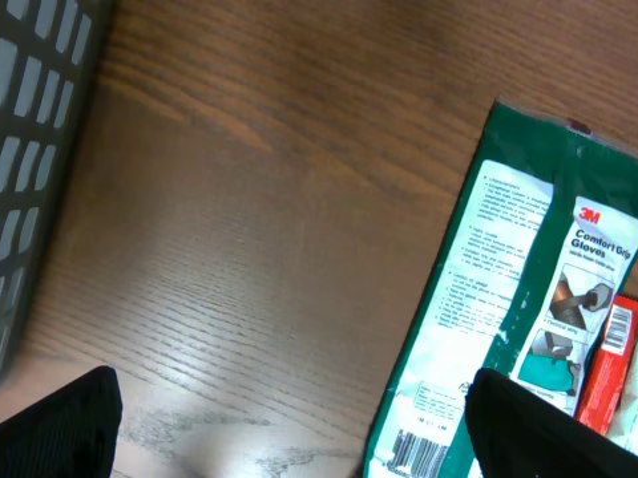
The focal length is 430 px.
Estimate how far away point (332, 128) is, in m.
0.29
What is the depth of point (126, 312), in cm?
29.8
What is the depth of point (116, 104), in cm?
28.5
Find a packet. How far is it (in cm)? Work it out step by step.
Location: (548, 227)
Edges: (426, 284), (591, 345)
Apparent size = sqrt((591 - 426)**2 + (345 - 284)**2) = 176 px
Real size ~ 12.1 cm
Depth = focal length * real size / apparent size = 430 * 12.1 / 176 = 29.6 cm
